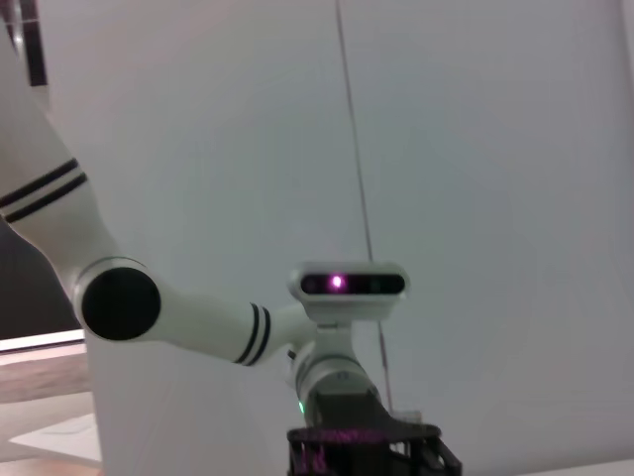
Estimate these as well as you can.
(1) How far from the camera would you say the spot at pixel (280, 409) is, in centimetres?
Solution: 85.4 centimetres
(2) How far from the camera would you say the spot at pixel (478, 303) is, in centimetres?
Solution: 87.0 centimetres
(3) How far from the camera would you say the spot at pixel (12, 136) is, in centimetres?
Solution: 43.3 centimetres
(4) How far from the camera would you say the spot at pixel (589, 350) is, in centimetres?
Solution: 87.9 centimetres
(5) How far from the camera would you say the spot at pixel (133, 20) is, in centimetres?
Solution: 83.1 centimetres
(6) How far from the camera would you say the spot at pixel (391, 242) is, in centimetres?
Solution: 86.1 centimetres
